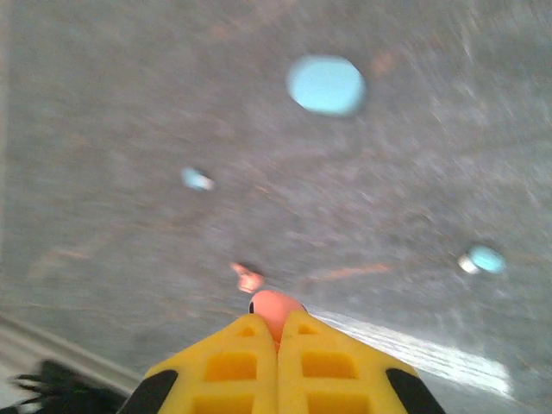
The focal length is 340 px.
how far apart the surface at (368,151) and the surface at (240,244)
Measure in centimetres. No need to be exact.

About 15 centimetres

Which is closest to the camera between the surface at (464,262) and the surface at (254,201)?

The surface at (464,262)

How far from the camera would you say the surface at (179,100) is, in centimetres? No need to be exact.

About 36 centimetres

Estimate the distance between the camera and the surface at (240,244). Measure in centimetres. No need to be exact.

About 34 centimetres

Find the distance between the surface at (389,185) and the camera. Measure in centimetres. No need to be exact.

About 28 centimetres

Depth of the surface at (200,274) from the viewer, in centimetres? No need to be exact.

About 36 centimetres

Depth reading at the surface at (368,151), in centimetres? No need to be exact.

About 28 centimetres

